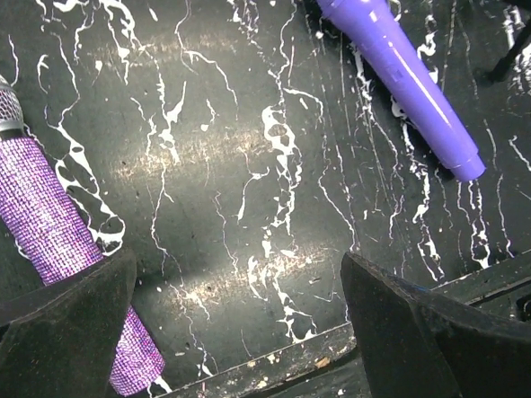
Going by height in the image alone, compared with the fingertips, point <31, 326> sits lower.
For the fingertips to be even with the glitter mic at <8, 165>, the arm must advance 7.6 cm.
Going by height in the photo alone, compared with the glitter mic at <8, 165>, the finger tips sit lower.
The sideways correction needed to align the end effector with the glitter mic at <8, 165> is 13.9 cm to the left.
